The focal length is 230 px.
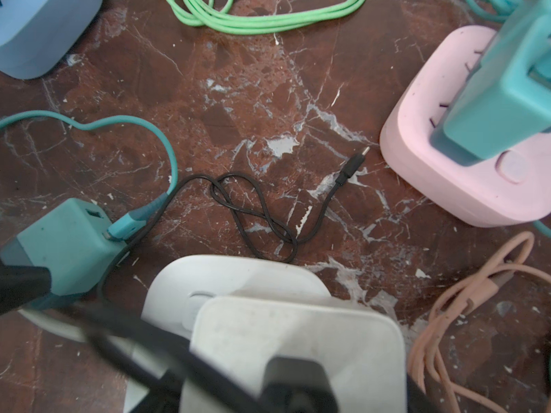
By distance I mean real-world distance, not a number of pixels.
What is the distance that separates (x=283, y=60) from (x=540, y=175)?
17.1 centimetres

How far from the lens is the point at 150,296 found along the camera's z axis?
11.9cm

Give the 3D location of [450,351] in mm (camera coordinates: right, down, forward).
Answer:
(104, 80, 135)

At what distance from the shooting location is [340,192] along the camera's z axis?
155 mm

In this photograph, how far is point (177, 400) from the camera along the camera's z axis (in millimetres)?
63

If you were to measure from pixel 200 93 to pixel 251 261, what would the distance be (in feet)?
0.410

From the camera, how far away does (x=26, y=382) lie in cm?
14.1

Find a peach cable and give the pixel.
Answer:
(478, 304)

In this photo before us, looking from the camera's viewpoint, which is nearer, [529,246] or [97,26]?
[529,246]

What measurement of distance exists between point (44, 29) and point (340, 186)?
223mm

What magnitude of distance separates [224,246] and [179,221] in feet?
0.111

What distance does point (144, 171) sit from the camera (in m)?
0.163

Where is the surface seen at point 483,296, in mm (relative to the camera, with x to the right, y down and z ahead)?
(117, 47, 127)

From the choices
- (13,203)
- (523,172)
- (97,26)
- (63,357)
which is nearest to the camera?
(523,172)

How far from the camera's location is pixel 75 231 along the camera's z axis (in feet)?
0.430

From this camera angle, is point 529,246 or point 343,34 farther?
point 343,34

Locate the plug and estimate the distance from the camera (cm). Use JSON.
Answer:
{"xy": [295, 329], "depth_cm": 5.9}

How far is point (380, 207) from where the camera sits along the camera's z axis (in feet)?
0.499

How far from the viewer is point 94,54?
183 mm
